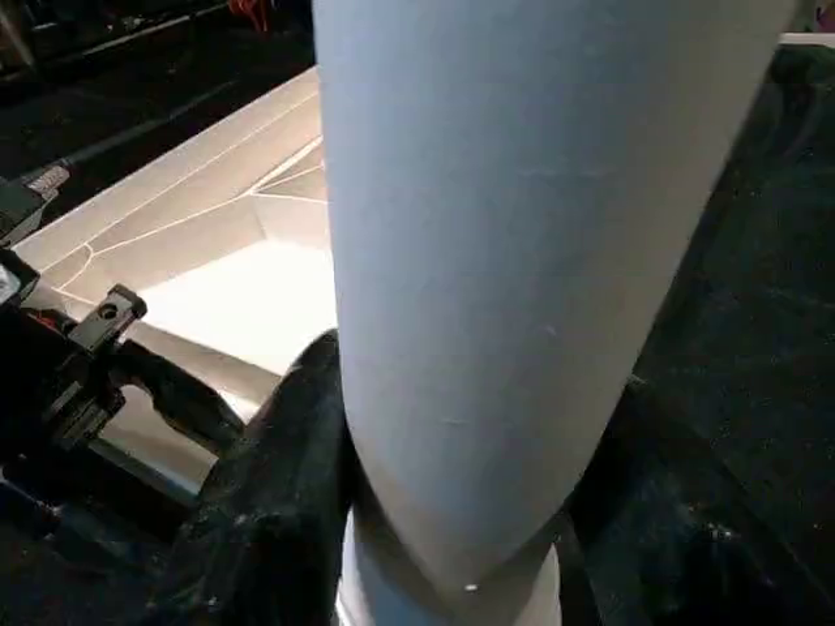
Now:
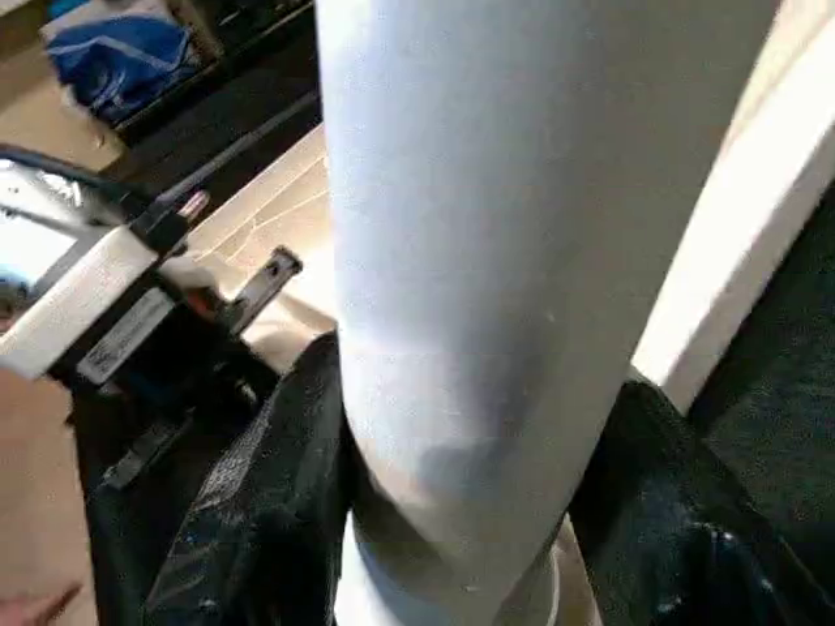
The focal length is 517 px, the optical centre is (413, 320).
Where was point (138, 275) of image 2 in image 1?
out of view
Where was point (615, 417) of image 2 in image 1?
on the gripper
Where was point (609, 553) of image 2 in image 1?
on the gripper
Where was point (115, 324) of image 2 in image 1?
out of view
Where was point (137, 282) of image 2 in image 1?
out of view
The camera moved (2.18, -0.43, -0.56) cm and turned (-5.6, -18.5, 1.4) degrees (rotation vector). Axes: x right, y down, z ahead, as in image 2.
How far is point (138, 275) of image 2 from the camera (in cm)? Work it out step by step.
In image 1: out of view, so can't triangulate
Depth by eye ~ 20.2 cm
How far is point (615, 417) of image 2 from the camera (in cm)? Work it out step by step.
In image 1: it moves with the camera, so can't triangulate
Depth by eye ~ 7.3 cm
